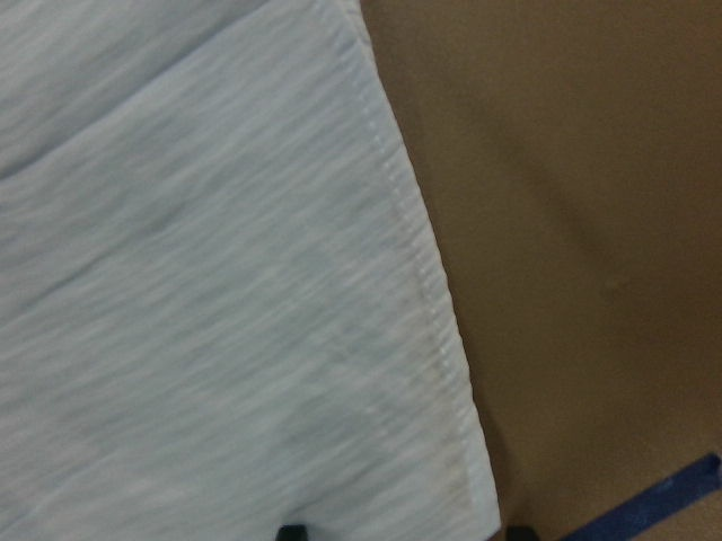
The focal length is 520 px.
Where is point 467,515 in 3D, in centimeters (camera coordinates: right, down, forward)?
(2.8, 6.7, 14.1)

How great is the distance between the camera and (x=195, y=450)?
139mm

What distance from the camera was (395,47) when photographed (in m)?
0.142

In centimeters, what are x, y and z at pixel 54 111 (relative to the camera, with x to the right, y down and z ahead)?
(-8.2, -4.2, 13.9)

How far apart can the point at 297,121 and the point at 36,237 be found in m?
0.076

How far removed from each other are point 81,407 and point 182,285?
42 millimetres

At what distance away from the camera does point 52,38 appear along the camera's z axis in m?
0.139

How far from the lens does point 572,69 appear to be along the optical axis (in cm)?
14.1

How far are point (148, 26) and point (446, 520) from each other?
0.155 meters

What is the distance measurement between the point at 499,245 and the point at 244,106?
0.255 feet

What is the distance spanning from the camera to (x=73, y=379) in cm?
13.9

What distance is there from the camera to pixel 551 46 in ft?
0.465

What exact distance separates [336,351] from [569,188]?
3.02 inches

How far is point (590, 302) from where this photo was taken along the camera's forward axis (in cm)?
14.1

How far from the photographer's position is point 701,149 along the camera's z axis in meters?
0.142

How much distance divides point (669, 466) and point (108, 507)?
15.2cm

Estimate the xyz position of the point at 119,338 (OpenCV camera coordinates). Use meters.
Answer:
(-0.065, 0.019, 0.139)

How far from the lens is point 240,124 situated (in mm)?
139
